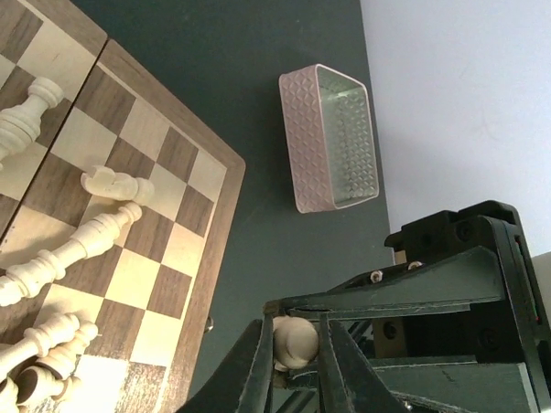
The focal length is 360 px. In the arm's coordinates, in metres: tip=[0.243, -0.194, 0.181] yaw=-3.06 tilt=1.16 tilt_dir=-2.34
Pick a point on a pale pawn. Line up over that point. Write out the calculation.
Pale pawn: at (19, 120)
Going straight down, the gripper lands at: (29, 314)
Error right in the picture ~ -0.024 m
Error up in the picture ~ 0.086 m
Picture right, in the arm's axes = (cos(yaw), sin(yaw)) = (cos(-3.06), sin(-3.06)) = (-0.997, -0.082)
Picture up, in the arm's axes = (-sin(yaw), cos(yaw)) = (0.082, -0.997)
Move = error right * picture right + error up * picture up = -0.024 * (-0.997, -0.082) + 0.086 * (0.082, -0.997) = (0.031, -0.084) m
Goal = tip + move = (0.243, -0.194) + (0.031, -0.084) = (0.274, -0.278) m
Distance to move = sqrt(0.031**2 + (-0.084)**2) = 0.090 m
Lined up before moving (within 0.02 m)? 0.090 >= 0.02, so no
